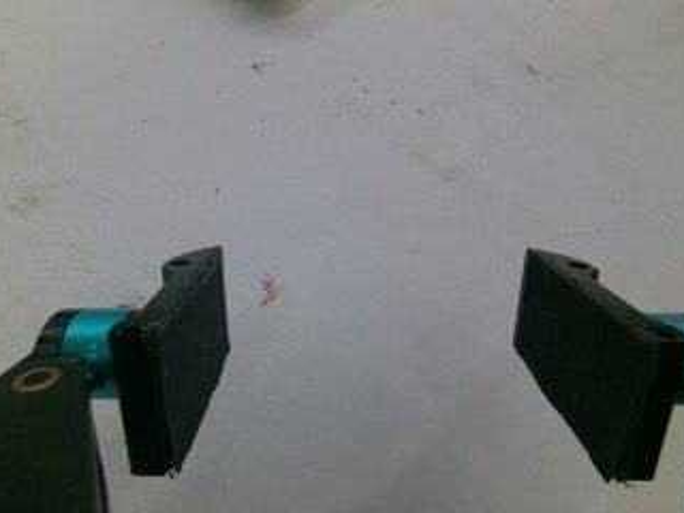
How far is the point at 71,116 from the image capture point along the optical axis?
0.214 m

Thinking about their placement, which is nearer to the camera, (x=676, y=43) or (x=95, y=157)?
(x=95, y=157)

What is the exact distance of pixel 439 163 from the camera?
0.206 metres

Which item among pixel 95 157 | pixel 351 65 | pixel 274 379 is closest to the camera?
pixel 274 379

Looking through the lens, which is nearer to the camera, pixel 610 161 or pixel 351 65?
pixel 610 161

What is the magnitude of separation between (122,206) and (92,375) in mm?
127

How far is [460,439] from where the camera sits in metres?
0.138

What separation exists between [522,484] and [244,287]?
10.6 cm

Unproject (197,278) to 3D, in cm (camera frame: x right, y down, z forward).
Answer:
(-2.8, 0.4, 8.8)

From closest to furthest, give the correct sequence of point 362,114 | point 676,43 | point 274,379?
1. point 274,379
2. point 362,114
3. point 676,43

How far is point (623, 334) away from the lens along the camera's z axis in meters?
0.073

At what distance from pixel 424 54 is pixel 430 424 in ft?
0.654

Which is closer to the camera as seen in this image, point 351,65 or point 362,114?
point 362,114

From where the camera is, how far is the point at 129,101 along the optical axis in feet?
0.727

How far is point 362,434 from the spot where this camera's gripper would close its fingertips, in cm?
5.1

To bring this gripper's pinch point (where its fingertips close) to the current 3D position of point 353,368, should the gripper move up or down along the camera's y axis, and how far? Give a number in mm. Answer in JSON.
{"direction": "down", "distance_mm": 29}

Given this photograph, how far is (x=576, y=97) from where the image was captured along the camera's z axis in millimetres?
239

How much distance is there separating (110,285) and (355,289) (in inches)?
3.45

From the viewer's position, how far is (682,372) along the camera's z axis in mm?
69

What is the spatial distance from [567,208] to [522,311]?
0.106 meters

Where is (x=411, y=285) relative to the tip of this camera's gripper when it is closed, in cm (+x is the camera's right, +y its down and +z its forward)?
(1.9, 0.3, 5.5)

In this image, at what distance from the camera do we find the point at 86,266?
6.56 inches

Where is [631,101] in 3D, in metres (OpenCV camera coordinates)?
(0.147, -0.079, 0.239)

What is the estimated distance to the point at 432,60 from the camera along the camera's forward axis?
0.827 feet

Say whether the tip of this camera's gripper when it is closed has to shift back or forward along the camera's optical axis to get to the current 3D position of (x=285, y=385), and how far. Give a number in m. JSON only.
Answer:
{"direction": "forward", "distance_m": 0.031}

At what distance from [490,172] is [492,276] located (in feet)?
0.182

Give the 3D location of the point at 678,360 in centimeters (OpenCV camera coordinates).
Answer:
(4.8, 1.5, 6.8)
